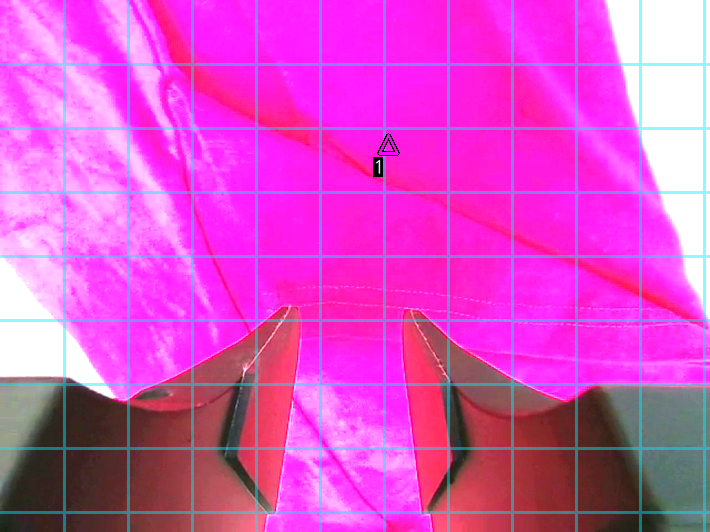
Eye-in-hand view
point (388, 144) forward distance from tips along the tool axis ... 4.6 centimeters
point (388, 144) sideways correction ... right 1.4 centimeters
